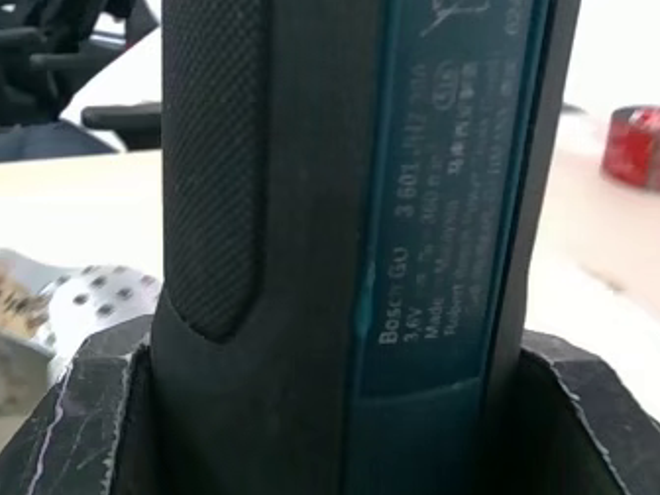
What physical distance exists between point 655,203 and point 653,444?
2.009 feet

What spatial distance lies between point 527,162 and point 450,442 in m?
0.026

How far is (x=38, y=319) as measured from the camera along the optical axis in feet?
0.928

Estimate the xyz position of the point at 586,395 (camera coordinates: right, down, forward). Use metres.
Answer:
(0.023, 0.013, 0.071)

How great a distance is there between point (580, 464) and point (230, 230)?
3.5 cm

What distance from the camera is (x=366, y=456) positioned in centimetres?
6.7

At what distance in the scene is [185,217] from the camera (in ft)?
0.213

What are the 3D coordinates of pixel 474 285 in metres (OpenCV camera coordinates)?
(0.012, 0.003, 0.065)

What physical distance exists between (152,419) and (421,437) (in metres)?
0.026

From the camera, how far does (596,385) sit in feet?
0.237

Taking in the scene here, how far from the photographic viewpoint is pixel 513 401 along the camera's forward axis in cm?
7.9

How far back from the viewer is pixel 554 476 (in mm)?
70

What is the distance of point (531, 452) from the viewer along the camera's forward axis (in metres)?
0.076

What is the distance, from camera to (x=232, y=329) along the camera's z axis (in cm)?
6.4

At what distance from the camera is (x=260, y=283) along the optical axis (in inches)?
2.43

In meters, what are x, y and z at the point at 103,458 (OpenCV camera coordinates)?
(-0.018, 0.017, 0.060)

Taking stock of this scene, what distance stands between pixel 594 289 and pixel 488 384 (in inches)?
17.25
